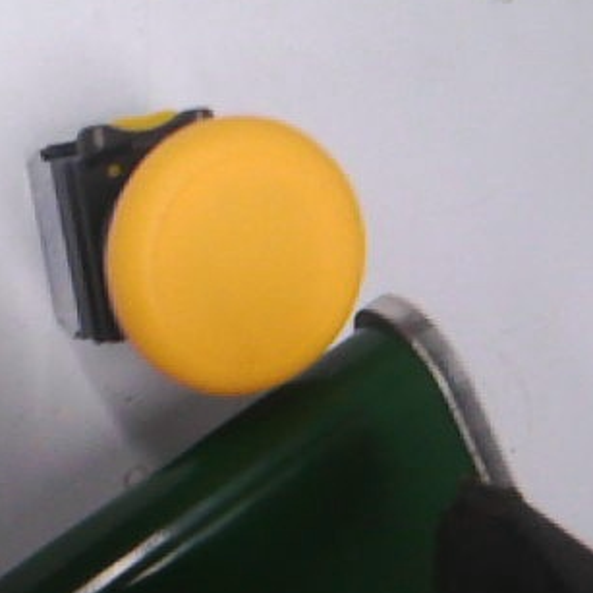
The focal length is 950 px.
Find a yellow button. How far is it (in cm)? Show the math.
Pixel: (236, 228)
Endpoints: (235, 118), (235, 393)
Size in pixels = 393 - 118 = 275 px
Actual size ≈ 3.9 cm
Depth = focal length * actual size / size in pixels = 950 * 3.9 / 275 = 13.5 cm
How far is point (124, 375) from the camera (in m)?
0.21
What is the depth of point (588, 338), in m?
0.26
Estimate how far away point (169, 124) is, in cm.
16.6
